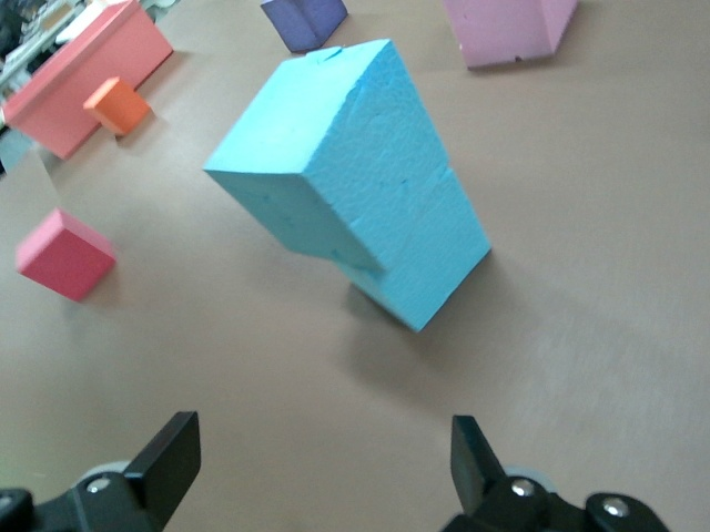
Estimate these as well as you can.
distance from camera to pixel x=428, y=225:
19.3 centimeters
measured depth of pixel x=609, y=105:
24.1 centimeters
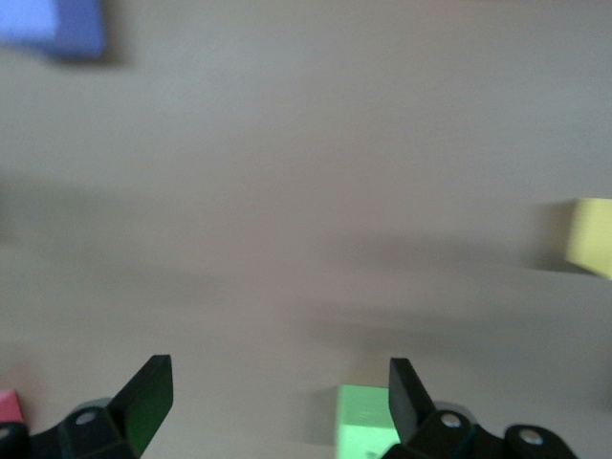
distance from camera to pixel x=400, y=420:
13.0 centimeters
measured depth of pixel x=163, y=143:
35.0 centimeters
